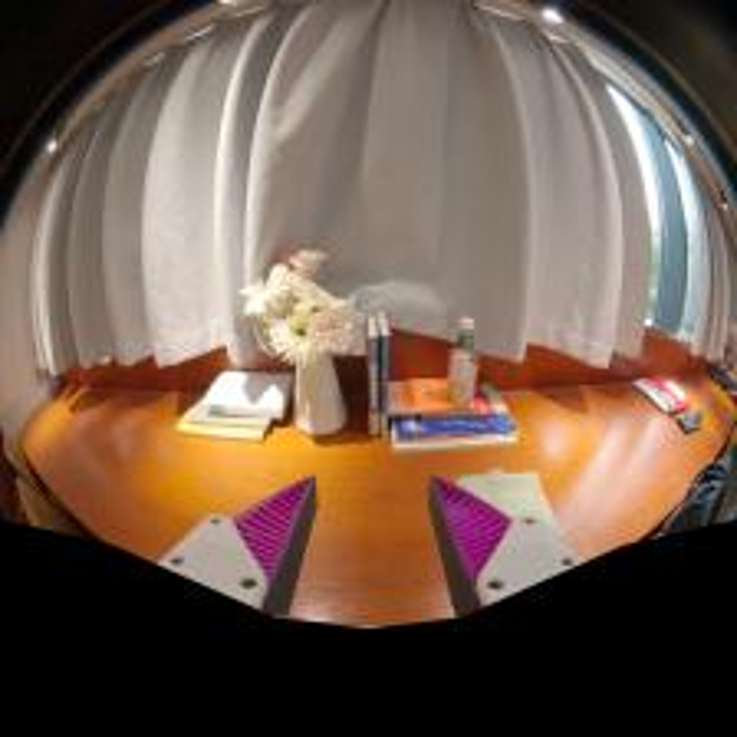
(1) Give the depth of the spot at pixel (468, 343) relative to the camera.
Solution: 596 mm
(2) quick check: the spot at pixel (264, 169) or the spot at pixel (324, 383) closer to cam?
Solution: the spot at pixel (264, 169)
(3) how far apart the spot at pixel (455, 248) and the spot at pixel (468, 343)
Solution: 240 mm
